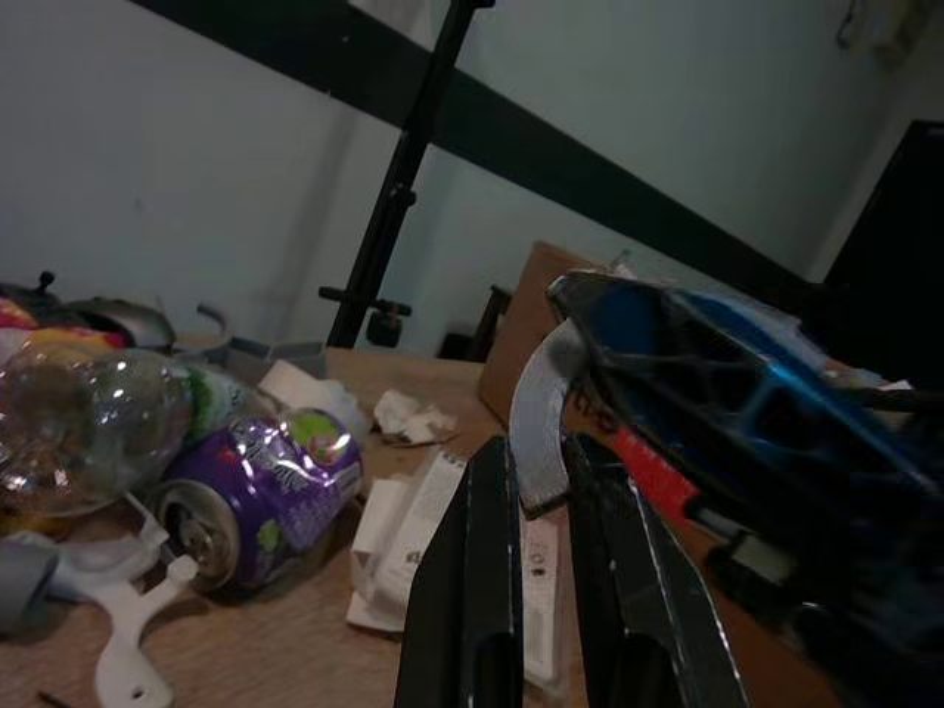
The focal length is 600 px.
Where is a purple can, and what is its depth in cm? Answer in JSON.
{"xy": [263, 499], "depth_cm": 25.4}
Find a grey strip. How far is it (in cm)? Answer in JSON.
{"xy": [542, 419], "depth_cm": 10.4}
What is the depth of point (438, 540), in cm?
8.2
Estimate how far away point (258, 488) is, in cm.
25.6
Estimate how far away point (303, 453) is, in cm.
29.2
